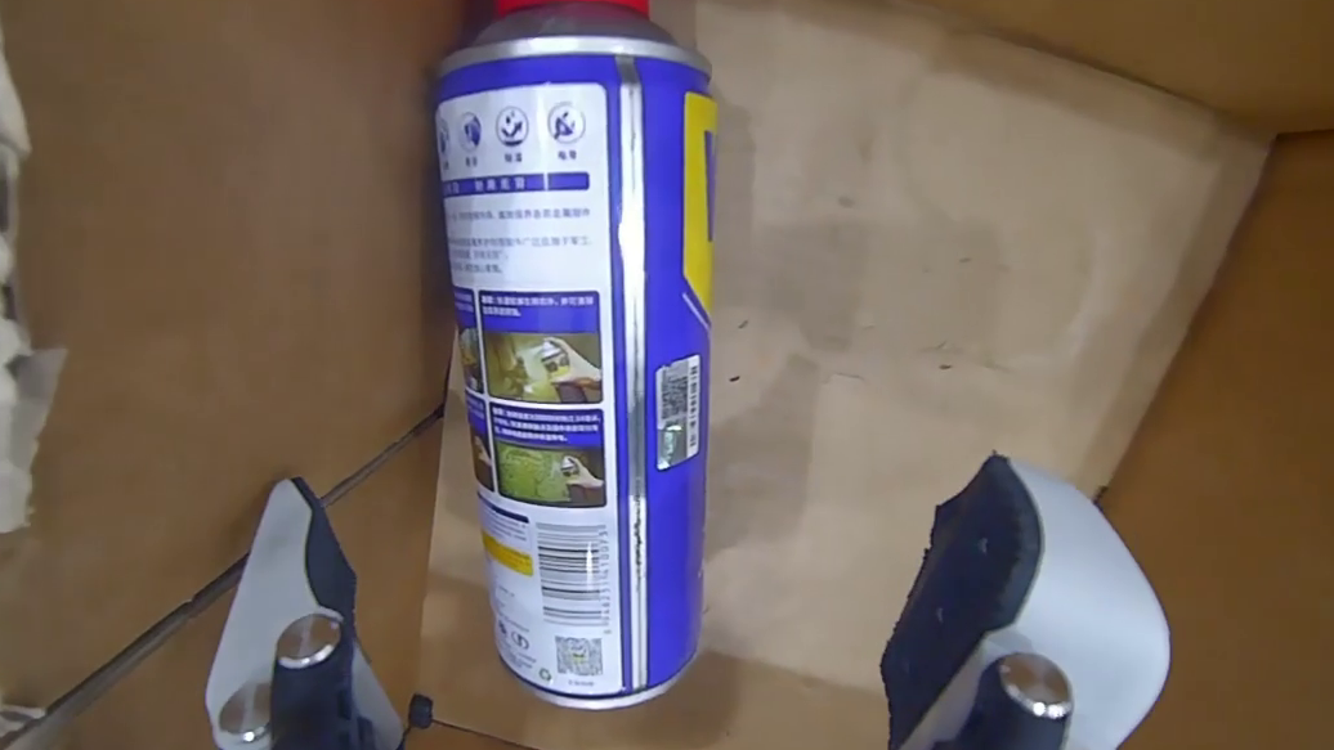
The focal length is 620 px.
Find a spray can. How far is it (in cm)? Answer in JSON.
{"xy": [577, 122], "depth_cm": 11.5}
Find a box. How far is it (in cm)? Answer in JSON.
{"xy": [1017, 52], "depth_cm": 14.8}
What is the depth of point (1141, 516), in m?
0.177
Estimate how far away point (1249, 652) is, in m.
0.135
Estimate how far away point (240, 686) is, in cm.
7.8
